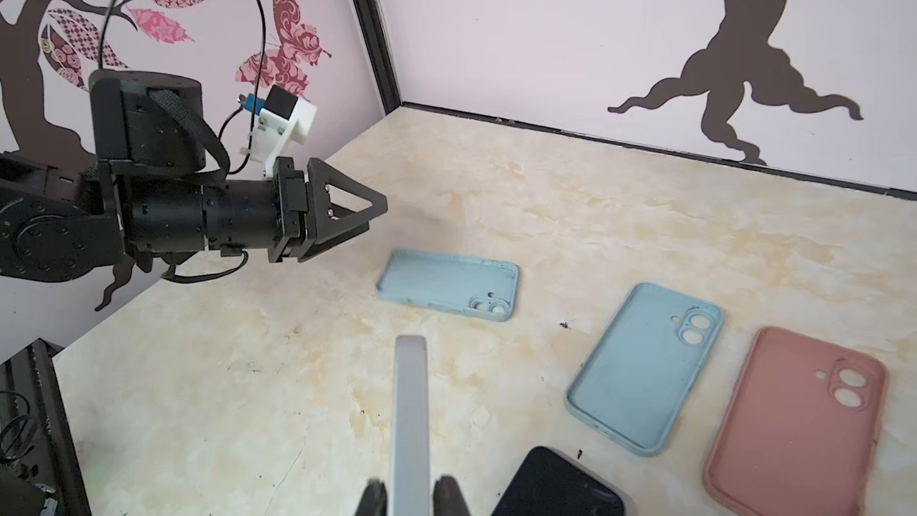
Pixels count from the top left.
Depth-wise, of the phone case near (447,283) and the pink case near (793,438), the nearer is the pink case.
The real-world length of the phone case near (447,283) comes to approximately 16.7 centimetres.
The distance from the phone case near (447,283) to the pink case near (793,438) is 30.7 centimetres.
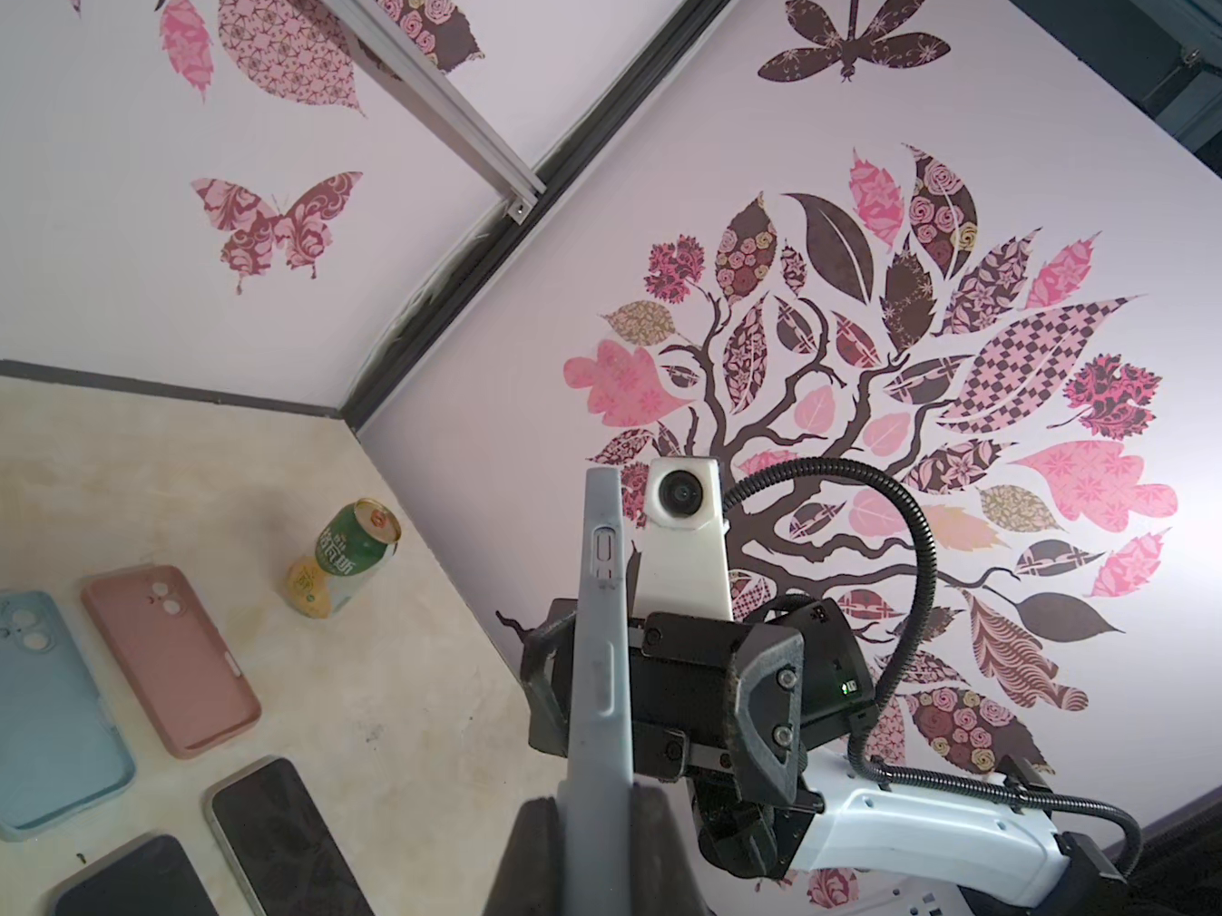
Depth-wise, of the pink shell near (170,656) and the pale grey matte case near (601,647), the nearer is the pale grey matte case.
The real-world length of the pink shell near (170,656) comes to approximately 15.5 centimetres.
The distance from the pale grey matte case near (601,647) to the pink shell near (170,656) is 49.0 centimetres.
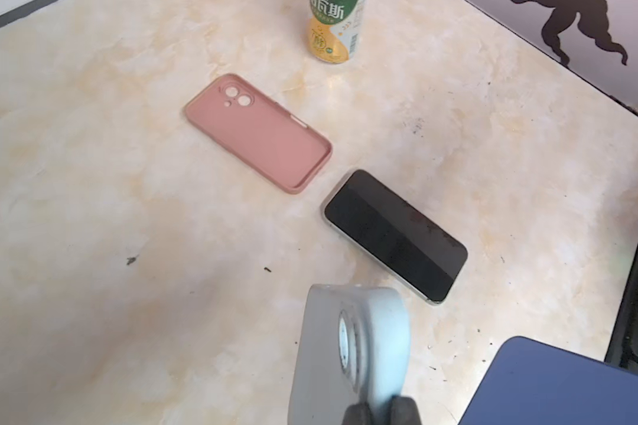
The real-world length of the black phone near (394,235) comes to approximately 14.8 centimetres.
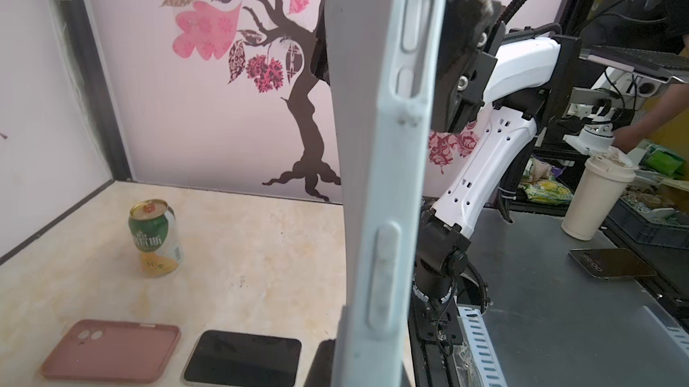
The real-world length of the can near (154,238) comes to approximately 12.5 centimetres.
